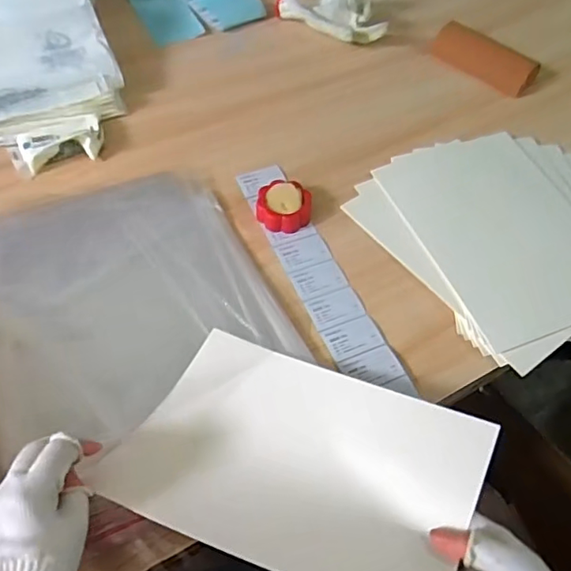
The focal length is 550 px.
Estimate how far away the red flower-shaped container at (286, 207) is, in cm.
66.3
